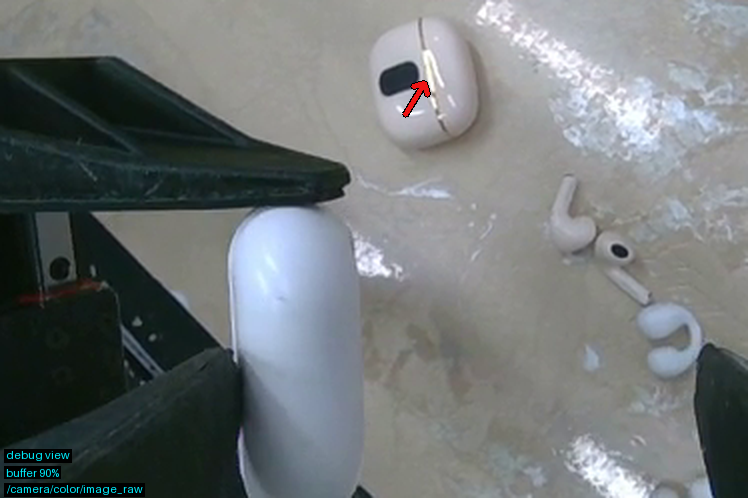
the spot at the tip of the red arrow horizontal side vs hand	Left
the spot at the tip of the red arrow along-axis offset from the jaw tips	7.2 inches
